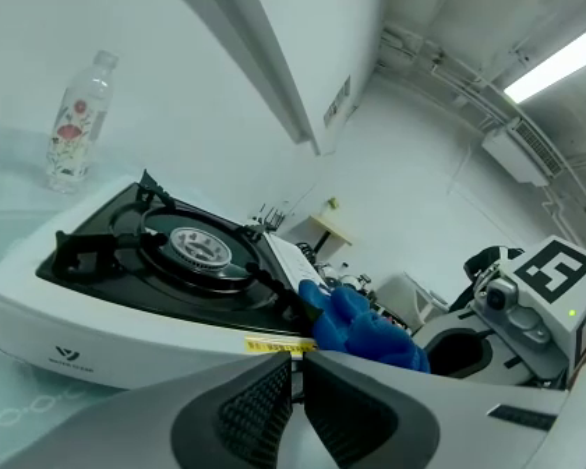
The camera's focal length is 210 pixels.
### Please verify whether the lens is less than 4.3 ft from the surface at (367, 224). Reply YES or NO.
NO

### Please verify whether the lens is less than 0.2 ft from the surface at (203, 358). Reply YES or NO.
NO

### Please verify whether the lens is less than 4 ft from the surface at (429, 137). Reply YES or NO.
NO

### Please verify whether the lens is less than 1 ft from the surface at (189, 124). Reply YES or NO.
NO

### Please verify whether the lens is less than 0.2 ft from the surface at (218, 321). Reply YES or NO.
NO

